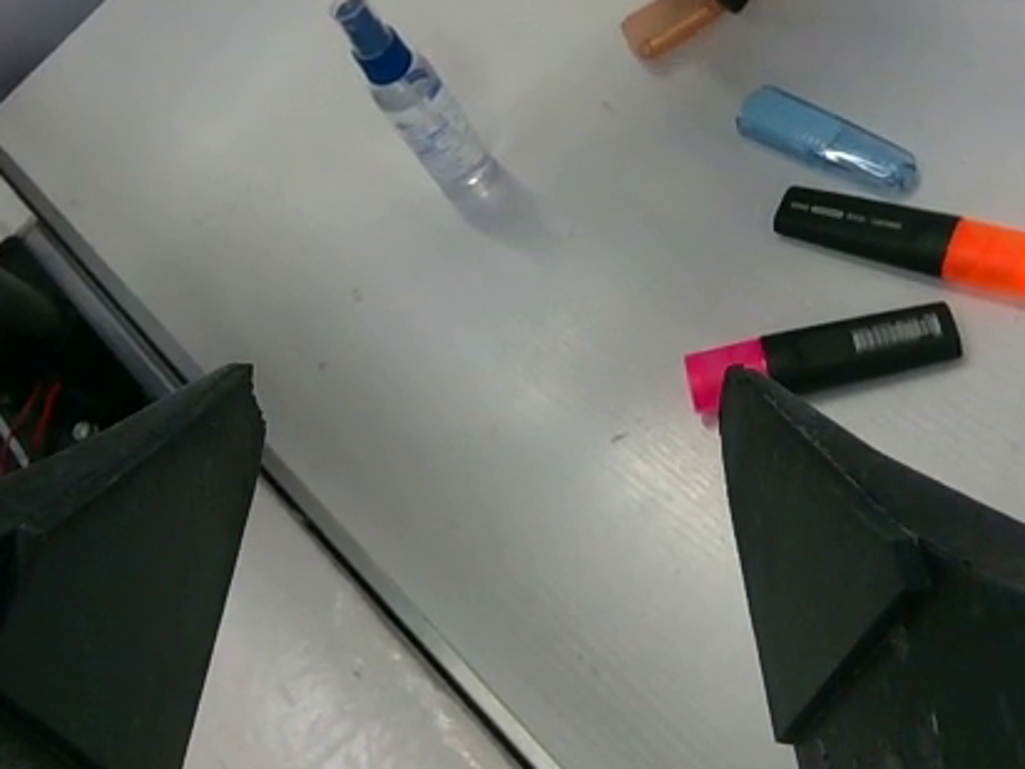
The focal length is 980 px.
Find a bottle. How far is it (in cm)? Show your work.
Position in the image: (411, 95)
Edges: (383, 112), (437, 72)
Apparent span = sqrt((437 - 383)**2 + (112 - 72)**2) = 67 px
True span ~ 3.1 cm
Depth = focal length * true span / apparent span = 980 * 3.1 / 67 = 45.3 cm
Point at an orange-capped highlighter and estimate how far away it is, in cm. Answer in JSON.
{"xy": [954, 247], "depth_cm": 38.0}
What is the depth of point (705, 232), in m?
0.442
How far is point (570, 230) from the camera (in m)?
0.471
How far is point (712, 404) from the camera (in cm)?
38.9
